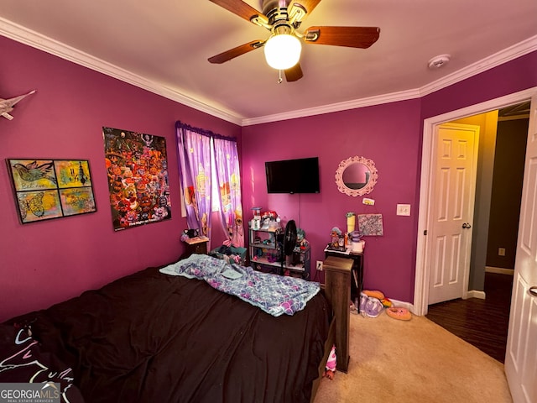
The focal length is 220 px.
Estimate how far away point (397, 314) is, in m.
2.563
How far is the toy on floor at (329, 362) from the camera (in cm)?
172.9
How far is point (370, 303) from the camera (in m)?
2.617
